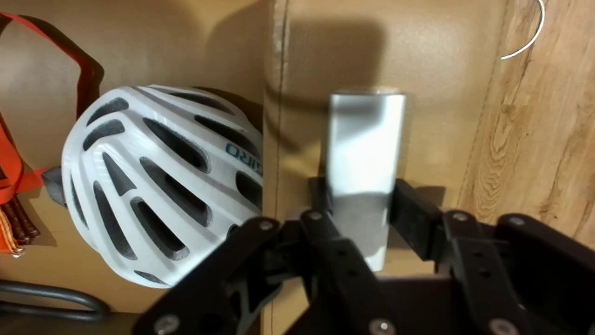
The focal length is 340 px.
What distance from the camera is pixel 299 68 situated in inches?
5.79

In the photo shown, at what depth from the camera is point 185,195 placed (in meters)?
0.307

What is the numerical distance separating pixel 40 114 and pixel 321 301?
1.401 feet

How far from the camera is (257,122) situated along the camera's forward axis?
0.402 m

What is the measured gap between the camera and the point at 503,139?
967mm

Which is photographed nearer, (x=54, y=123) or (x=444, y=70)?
(x=444, y=70)

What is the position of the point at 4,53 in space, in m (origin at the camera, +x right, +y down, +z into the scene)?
(-0.314, -0.123, 0.363)

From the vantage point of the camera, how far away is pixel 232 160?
318 millimetres

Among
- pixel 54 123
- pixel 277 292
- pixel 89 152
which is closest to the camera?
pixel 277 292

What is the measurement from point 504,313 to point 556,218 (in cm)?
125.5

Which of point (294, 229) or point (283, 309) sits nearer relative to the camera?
point (294, 229)

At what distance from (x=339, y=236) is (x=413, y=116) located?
7.3 centimetres

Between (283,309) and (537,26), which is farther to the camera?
(537,26)

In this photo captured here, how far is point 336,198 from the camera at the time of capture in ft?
0.540

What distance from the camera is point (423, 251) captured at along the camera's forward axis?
0.428ft

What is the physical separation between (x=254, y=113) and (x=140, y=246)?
7.30 inches

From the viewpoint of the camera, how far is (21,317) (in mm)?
574

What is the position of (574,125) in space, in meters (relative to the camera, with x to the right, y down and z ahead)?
(0.761, -0.119, 0.946)

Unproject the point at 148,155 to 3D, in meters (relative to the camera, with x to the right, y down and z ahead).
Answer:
(-0.127, -0.011, 0.287)

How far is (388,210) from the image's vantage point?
168 millimetres

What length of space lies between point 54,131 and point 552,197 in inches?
48.61

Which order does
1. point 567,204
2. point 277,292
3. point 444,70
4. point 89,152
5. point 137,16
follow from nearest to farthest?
point 277,292 < point 444,70 < point 89,152 < point 137,16 < point 567,204

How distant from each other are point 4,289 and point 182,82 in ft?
1.411
